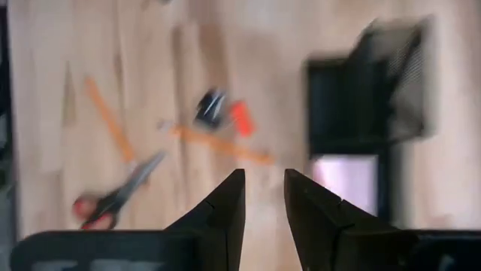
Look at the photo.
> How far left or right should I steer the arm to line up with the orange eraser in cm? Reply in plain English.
To line the gripper up with the orange eraser, it needs to move 2.0cm to the left.
